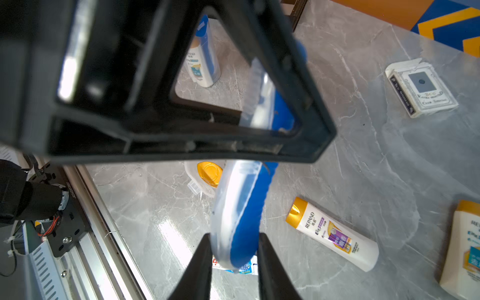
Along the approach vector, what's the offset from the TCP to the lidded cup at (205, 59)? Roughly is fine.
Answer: It's 31cm.
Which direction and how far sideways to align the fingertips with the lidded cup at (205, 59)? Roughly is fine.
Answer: About 6cm to the left, I think.
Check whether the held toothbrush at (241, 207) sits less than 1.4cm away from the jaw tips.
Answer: no
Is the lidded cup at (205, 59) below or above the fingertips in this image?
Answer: The lidded cup at (205, 59) appears above the fingertips in the image.
